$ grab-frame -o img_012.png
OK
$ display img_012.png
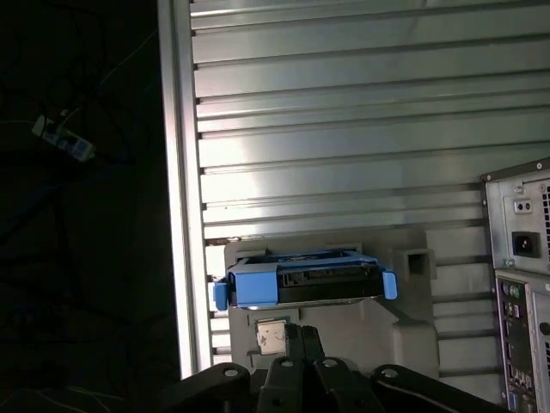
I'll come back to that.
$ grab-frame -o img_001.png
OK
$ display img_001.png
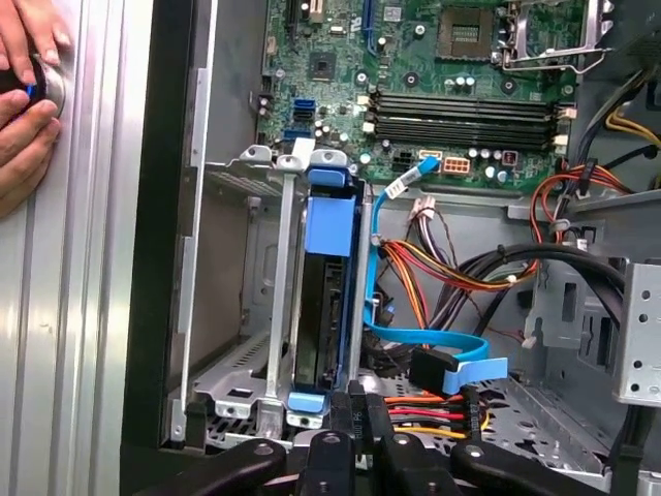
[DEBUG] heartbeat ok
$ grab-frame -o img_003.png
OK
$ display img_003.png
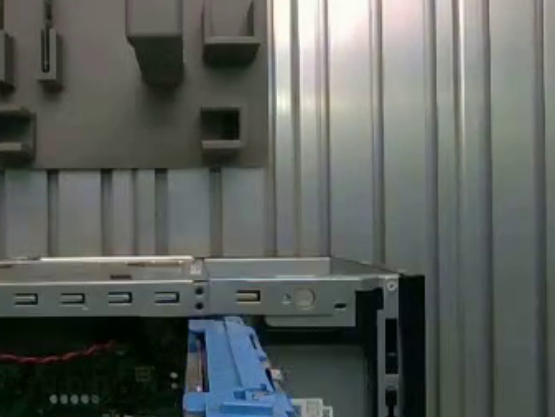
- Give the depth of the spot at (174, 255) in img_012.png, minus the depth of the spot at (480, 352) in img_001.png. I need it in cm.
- 21.4 cm
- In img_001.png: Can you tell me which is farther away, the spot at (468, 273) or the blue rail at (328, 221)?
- The spot at (468, 273)
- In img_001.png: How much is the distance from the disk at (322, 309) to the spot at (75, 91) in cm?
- About 33.9 cm
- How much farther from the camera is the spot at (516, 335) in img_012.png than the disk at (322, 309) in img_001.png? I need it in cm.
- 13.0 cm
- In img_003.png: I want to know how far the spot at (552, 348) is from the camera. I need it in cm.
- About 51.0 cm
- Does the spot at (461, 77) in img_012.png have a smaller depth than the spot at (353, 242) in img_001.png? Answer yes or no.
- No
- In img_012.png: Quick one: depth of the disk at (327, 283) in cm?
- About 21.8 cm
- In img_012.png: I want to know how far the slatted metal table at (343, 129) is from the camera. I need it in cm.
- About 37.8 cm
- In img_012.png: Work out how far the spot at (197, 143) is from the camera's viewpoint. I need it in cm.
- About 38.5 cm
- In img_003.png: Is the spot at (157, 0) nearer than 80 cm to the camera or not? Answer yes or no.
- Yes
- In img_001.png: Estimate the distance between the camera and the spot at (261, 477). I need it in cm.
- About 9.8 cm
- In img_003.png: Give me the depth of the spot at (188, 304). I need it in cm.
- About 30.1 cm
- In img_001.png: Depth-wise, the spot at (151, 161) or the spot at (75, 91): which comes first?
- The spot at (151, 161)
